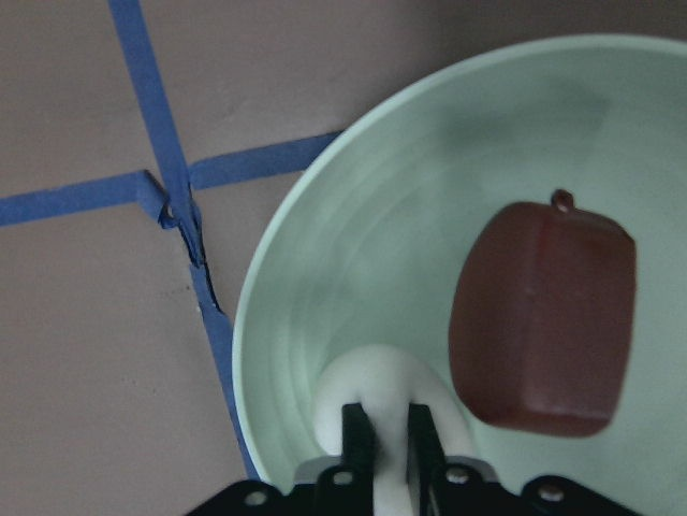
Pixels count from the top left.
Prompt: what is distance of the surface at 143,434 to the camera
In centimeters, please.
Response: 20.1 centimeters

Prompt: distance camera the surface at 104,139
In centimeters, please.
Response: 16.7 centimeters

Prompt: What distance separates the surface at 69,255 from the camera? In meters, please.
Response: 0.181 meters

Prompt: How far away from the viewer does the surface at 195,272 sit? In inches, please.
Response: 7.0 inches

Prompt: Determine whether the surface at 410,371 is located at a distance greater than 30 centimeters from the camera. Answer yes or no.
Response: no

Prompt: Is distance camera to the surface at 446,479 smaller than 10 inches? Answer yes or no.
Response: yes

